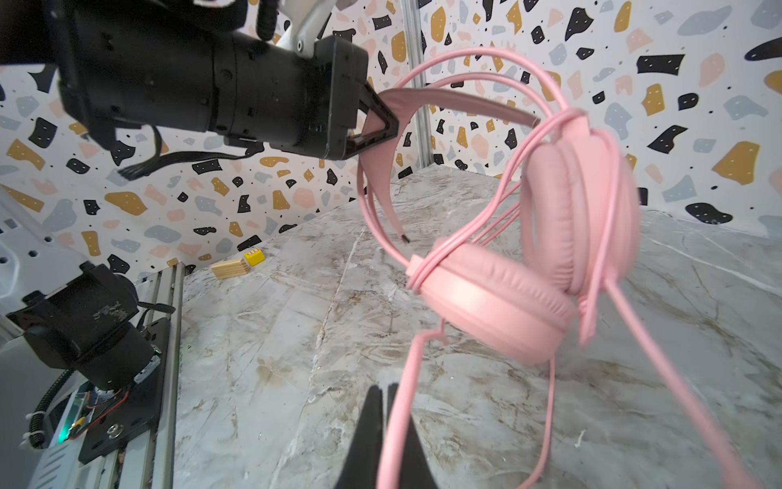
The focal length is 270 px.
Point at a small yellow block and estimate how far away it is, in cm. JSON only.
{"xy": [253, 257], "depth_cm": 55.6}
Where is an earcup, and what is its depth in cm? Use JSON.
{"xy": [493, 298], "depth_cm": 15.9}
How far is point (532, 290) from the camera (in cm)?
15.5
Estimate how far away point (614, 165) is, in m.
0.154
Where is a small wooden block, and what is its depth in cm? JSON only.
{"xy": [229, 269], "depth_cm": 52.8}
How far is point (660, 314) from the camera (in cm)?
29.8
